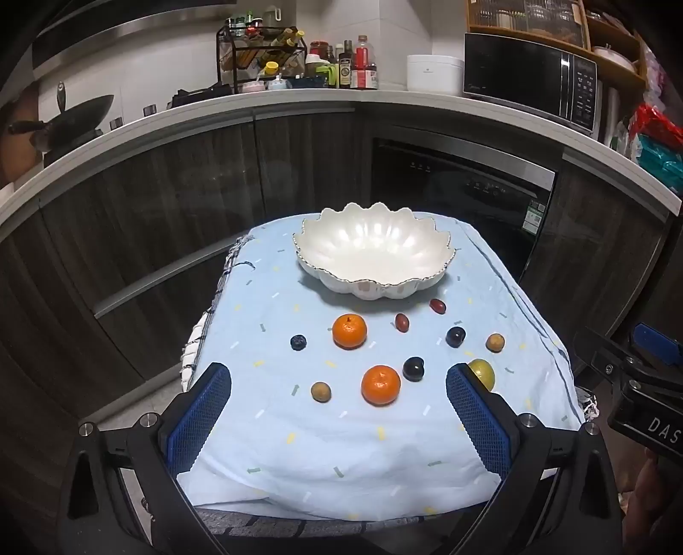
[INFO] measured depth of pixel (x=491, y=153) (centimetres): 50.5
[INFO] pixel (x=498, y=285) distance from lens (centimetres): 43.4
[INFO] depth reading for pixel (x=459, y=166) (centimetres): 59.8
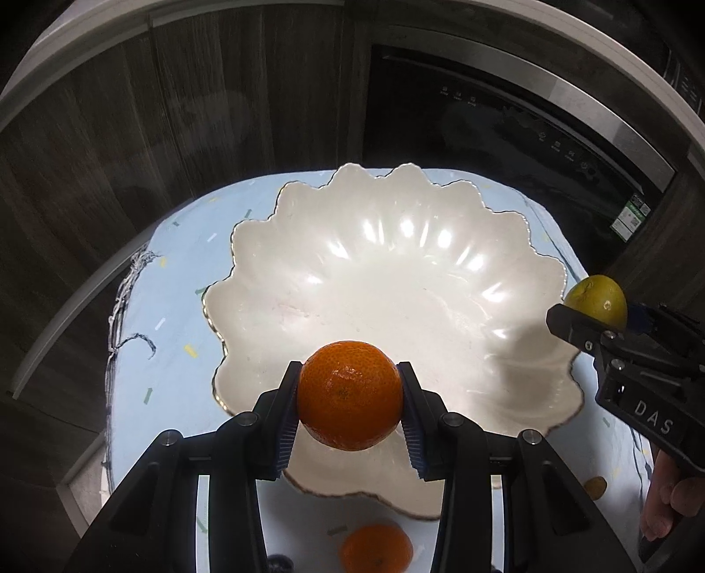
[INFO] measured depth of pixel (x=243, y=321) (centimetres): 17.7
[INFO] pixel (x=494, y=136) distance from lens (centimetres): 35.6
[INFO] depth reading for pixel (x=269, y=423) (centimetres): 7.5
